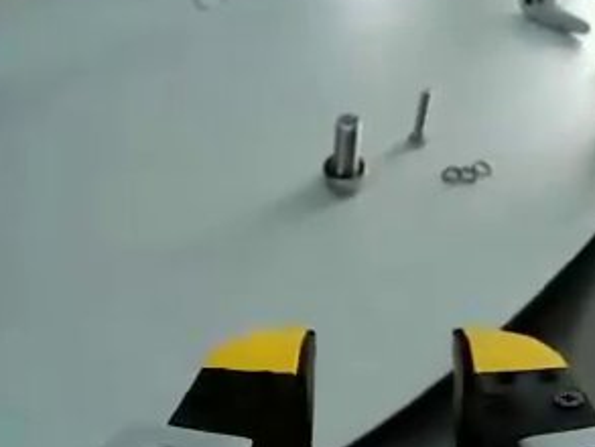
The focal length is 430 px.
(1) What's the distance to the surface at (285,273) from the camera position, in centimeters? No need to be exact. Format: JSON
Solution: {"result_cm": 32}
(2) The surface at (293,210) or the surface at (21,39), farther from camera? Format: JSON
Solution: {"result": "surface at (21,39)"}
(3) If I'm looking through this camera, how far away is the surface at (43,305), in centimeters? No need to be exact. Format: JSON
Solution: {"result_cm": 30}
(4) what's the real distance the surface at (293,210) to the surface at (21,39)
Give it in centimeters. No need to be exact. Format: JSON
Solution: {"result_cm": 58}
